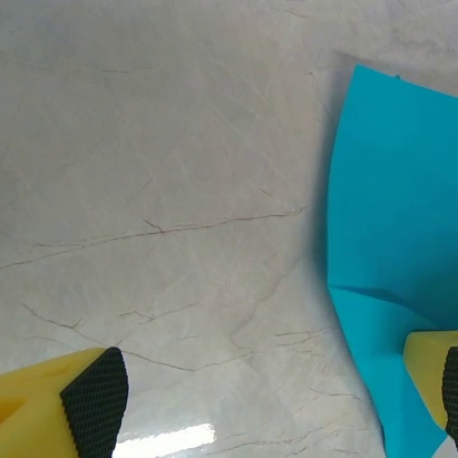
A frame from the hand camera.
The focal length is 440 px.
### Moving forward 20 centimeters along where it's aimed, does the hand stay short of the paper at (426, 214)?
No

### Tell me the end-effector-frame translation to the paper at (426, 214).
0.068 meters to the right, 0.021 meters down, 0.113 meters forward

